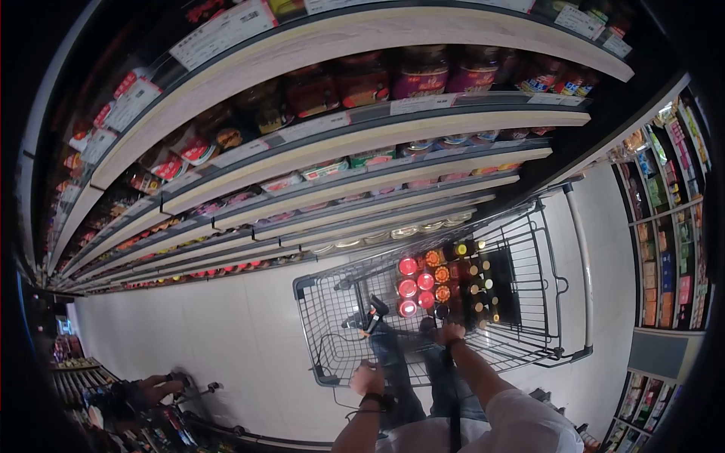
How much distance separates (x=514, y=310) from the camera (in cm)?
61.5

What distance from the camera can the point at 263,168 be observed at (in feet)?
0.994

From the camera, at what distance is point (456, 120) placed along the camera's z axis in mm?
291

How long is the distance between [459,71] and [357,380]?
0.713m

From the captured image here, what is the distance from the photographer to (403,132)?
0.298m

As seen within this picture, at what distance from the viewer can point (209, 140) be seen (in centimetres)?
27.2

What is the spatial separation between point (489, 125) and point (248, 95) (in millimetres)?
348

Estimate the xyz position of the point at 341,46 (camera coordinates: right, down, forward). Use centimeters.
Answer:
(-2.0, -14.3, 14.5)

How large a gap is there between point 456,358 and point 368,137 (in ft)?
1.908

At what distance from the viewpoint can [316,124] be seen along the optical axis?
0.922 ft

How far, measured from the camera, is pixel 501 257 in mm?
663

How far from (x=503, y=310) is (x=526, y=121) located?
0.618 m

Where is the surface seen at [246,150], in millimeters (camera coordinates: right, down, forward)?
(-170, -106, 285)

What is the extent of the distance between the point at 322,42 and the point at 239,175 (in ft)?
0.779

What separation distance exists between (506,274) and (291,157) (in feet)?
2.306

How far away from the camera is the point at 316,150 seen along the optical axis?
0.984ft

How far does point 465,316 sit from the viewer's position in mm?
736

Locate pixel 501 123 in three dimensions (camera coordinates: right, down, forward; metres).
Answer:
(0.211, -0.159, 0.296)
